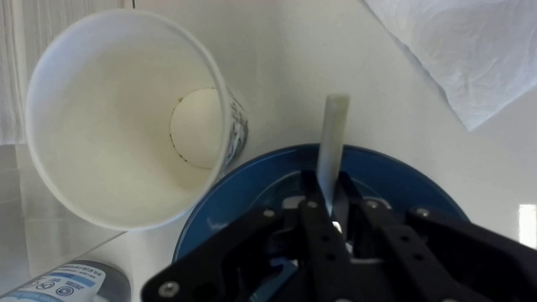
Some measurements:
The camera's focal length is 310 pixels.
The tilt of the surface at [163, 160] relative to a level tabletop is 88°.
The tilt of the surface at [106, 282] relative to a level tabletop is 82°.
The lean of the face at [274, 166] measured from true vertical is 62°.
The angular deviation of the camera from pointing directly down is 9°.
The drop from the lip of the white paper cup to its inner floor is 11.7 centimetres.
